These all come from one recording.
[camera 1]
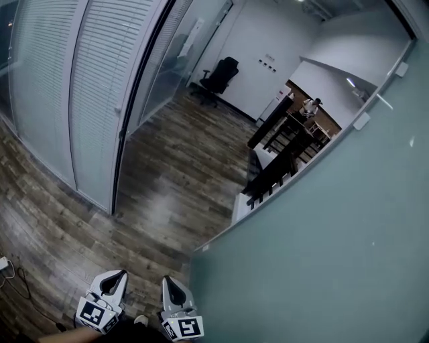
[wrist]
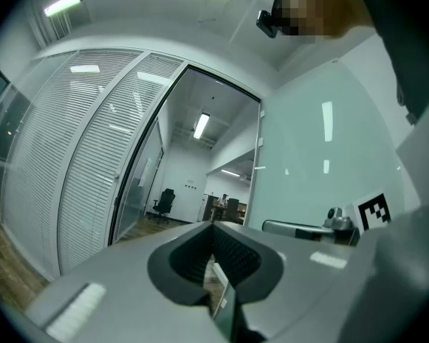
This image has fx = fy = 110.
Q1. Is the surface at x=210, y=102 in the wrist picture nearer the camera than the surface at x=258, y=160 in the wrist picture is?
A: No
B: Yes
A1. A

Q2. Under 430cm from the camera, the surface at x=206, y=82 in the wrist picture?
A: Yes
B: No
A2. A

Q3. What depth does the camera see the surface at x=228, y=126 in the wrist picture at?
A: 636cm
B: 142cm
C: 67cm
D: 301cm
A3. D

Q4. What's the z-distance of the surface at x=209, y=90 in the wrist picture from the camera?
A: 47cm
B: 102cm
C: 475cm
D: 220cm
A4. D

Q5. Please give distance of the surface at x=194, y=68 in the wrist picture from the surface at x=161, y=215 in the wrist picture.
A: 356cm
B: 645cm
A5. A

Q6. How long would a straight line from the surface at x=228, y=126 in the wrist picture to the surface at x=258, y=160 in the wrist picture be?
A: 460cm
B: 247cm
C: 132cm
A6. B

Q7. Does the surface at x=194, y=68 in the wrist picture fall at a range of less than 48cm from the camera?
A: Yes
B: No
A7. B

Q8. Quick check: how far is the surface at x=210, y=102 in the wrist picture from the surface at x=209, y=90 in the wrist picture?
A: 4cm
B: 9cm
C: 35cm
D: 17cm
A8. C

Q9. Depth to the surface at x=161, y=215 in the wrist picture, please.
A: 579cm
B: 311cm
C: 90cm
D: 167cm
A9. B

